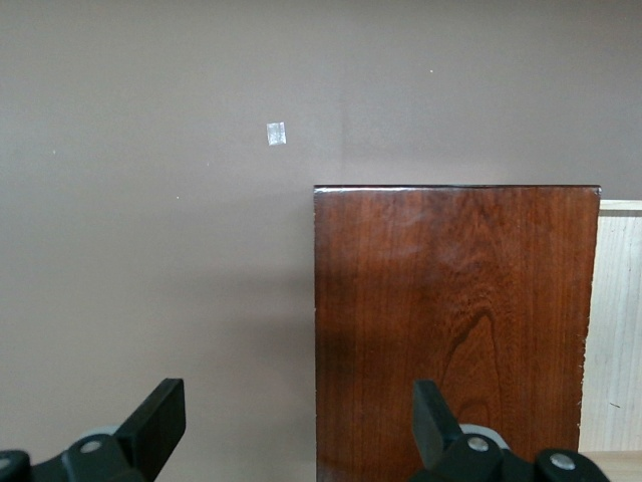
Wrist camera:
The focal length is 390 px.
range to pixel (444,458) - 10.2 centimeters
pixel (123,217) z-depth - 55.6 centimeters
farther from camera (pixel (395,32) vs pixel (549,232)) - pixel (395,32)
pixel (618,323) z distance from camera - 46.0 centimeters
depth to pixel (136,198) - 55.2 centimeters
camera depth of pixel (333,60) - 52.9 centimeters
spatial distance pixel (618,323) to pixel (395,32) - 46.4 centimeters
